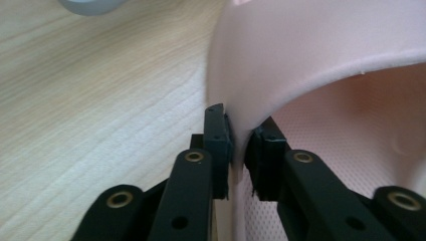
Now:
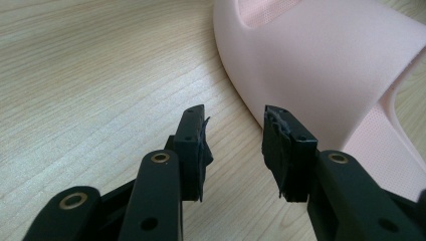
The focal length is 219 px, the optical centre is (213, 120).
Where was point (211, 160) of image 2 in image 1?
hidden
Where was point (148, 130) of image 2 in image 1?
[108, 177]
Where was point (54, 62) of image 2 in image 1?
[7, 110]
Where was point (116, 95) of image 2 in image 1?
[72, 140]
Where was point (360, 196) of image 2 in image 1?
on the gripper
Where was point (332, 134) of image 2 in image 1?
hidden
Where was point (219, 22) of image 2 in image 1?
moved
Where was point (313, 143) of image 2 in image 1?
on the gripper
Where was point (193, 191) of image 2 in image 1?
on the gripper
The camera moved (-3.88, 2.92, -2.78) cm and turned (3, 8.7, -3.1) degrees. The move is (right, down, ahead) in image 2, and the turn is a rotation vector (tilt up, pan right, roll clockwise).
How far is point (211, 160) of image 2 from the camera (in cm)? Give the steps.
Same point in image 1: hidden, so can't triangulate
Depth ≈ 14.5 cm
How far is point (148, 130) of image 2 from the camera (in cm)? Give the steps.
Same point in image 1: (108, 177)
Lens distortion: small
Without the rotation = (108, 177) rotated by (-3, -8.7, 3.1) degrees = (58, 188)
Shift in x = 58 - 148 = -90 px
Pixels from centre = 58 - 213 = -155 px
Depth = (focal length * move right - pixels from centre * move ahead) / shift = (219 * (-3.88) - (-155) * (-2.78)) / (-90) = (-849.72 - 430.9) / (-90) = -1280.62 / (-90) = 14.2 cm
